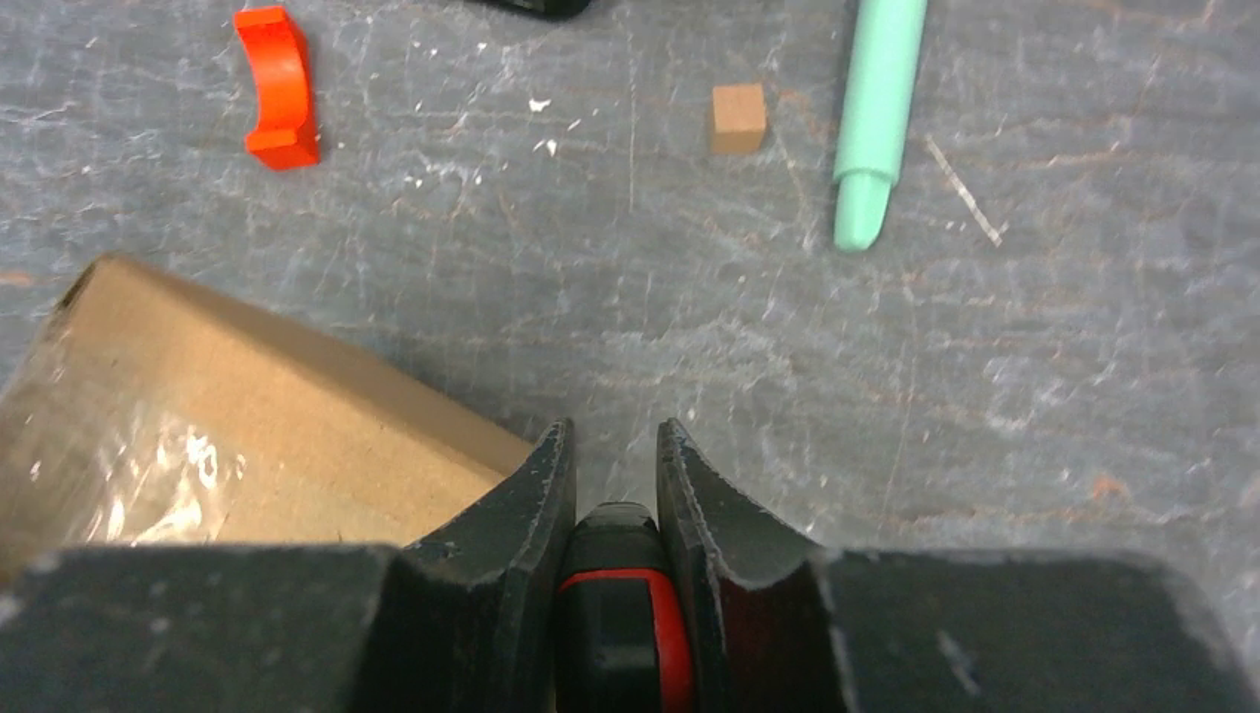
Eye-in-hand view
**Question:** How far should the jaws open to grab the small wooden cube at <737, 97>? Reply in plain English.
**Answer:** The small wooden cube at <737, 97> is approximately 2.7 cm in width.

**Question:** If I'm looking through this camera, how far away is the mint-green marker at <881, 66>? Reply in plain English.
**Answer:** The camera is separated from the mint-green marker at <881, 66> by 31.7 cm.

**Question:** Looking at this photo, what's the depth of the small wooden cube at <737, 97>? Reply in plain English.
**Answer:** Looking through the camera, the small wooden cube at <737, 97> is about 31.9 cm away.

